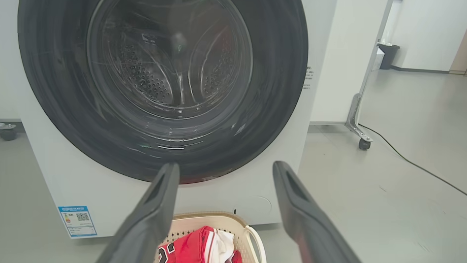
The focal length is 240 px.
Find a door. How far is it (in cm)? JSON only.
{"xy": [54, 77], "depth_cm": 36.0}
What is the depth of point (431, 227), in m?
0.761
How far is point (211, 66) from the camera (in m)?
0.453
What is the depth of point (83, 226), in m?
0.555
